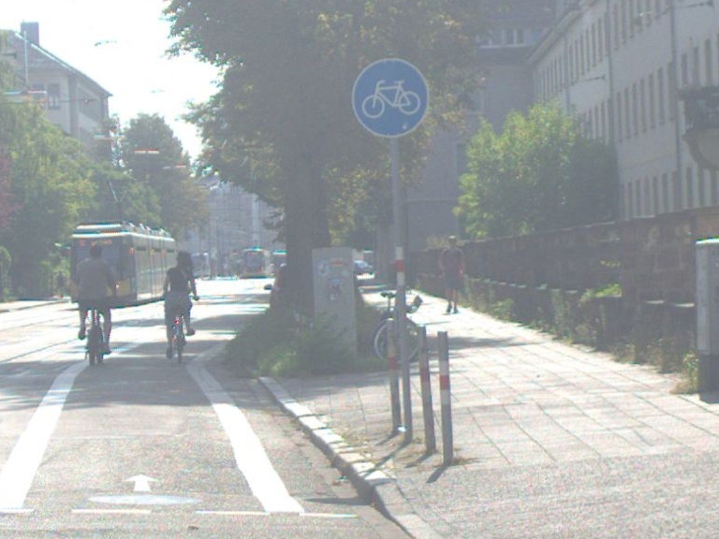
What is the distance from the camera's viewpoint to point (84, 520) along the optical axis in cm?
1870

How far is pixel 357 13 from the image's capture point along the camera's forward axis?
150 feet

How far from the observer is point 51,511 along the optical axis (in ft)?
62.7

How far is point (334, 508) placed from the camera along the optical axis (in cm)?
1974

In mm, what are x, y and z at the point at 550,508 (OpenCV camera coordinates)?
(1099, 1371, 18588)

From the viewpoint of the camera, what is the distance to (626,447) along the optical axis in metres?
21.7

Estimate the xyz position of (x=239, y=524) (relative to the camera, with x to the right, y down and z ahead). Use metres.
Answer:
(-0.69, 1.46, 18.45)

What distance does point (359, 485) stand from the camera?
22.2 metres

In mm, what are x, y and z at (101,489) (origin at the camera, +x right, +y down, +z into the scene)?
(-1702, 1443, 21115)

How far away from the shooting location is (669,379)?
1202 inches

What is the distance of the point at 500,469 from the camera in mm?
20941

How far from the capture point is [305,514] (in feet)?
63.2
